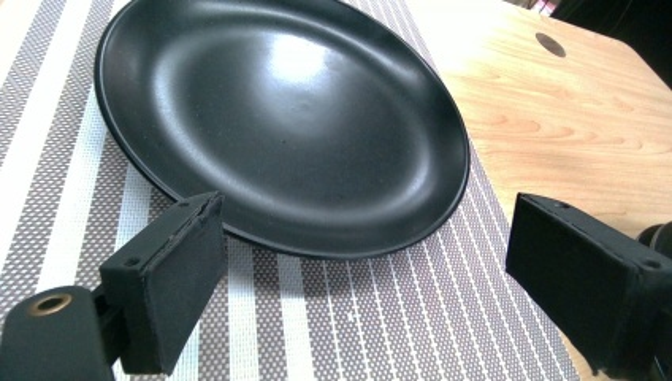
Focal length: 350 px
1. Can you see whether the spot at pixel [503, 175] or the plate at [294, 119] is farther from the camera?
the spot at pixel [503, 175]
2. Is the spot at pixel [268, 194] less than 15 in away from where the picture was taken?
yes
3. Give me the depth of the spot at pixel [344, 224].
around 174 mm
